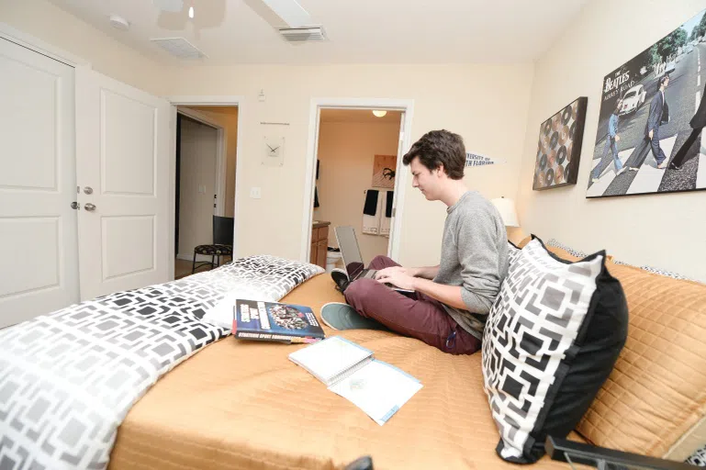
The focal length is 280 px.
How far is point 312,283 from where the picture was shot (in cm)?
163

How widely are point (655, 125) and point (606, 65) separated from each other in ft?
2.10

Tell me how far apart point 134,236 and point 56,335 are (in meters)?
2.39

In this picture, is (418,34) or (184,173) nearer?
(418,34)

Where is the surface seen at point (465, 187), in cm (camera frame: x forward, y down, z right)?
(121, -20, 48)

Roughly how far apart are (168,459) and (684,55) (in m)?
1.89

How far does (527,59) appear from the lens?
240cm

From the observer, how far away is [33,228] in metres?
2.07

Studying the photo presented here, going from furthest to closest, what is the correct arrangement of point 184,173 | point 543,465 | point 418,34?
point 184,173 → point 418,34 → point 543,465

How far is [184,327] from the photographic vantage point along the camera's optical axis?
88cm

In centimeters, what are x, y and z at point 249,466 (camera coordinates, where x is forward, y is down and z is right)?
(55, 45, -20)

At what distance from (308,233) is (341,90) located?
1.44m

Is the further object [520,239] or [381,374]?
[520,239]

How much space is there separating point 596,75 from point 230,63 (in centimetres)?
301

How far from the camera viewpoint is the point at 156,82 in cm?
294

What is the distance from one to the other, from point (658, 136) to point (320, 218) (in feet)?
13.0

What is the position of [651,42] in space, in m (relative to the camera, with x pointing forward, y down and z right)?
(1.16, -0.78, 1.22)

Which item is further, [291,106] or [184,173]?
[184,173]

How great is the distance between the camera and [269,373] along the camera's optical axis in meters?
0.76

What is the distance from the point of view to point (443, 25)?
2023 millimetres

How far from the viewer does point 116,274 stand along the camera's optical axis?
2.58 m

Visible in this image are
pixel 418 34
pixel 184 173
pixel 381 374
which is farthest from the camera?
pixel 184 173

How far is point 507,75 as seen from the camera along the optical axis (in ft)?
8.24
